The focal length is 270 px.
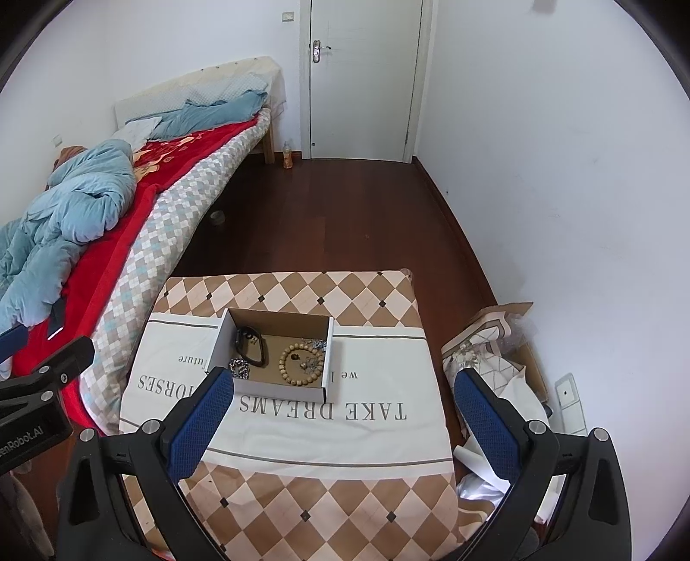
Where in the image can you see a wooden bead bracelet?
(298, 360)

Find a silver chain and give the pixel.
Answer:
[239,368]

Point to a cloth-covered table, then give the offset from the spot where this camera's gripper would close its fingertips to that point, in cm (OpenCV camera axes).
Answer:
(379, 436), offset (5.3, 18.0, 23.0)

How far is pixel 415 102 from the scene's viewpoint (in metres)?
1.649

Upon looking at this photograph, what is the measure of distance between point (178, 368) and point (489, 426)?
49.5 centimetres

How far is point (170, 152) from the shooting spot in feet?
3.655

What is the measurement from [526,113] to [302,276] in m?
1.006

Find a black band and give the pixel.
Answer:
[250,348]

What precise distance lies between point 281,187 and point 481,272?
1375mm

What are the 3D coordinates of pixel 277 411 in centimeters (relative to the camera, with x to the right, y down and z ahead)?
(-10.2, 18.5, 37.8)

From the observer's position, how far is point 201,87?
1.349 m

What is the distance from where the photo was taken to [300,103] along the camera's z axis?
5.449 ft

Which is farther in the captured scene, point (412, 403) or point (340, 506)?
point (412, 403)

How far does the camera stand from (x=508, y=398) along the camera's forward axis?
621mm

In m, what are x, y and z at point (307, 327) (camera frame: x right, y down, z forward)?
(-0.060, 0.057, 0.440)

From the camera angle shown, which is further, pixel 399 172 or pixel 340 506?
pixel 399 172

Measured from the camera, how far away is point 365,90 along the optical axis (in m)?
1.588

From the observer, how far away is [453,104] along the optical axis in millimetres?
1194

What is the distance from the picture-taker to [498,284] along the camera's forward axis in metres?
1.008

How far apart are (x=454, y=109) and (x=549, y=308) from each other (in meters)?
1.258

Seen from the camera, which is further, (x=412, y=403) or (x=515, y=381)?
(x=515, y=381)

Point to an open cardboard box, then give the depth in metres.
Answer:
(276, 391), 0.359 metres
